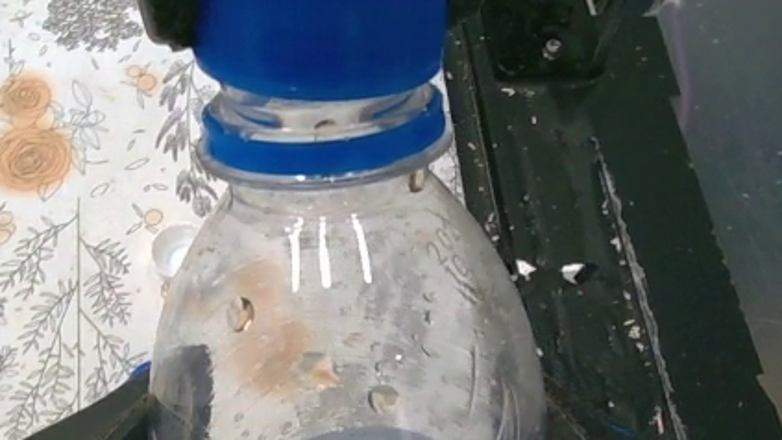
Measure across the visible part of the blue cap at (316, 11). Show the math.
Physical size ~ 2.7 cm
Edge pixels: (200, 5), (444, 18)
Apparent size = sqrt((444 - 200)**2 + (18 - 5)**2) = 244 px
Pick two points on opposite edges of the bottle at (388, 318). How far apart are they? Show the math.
Physical size ~ 5.3 cm
Edge pixels: (161, 318), (525, 318)
Apparent size = 525 - 161 = 364 px
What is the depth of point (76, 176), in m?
0.387
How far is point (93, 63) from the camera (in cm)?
41.9
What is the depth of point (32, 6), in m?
0.433
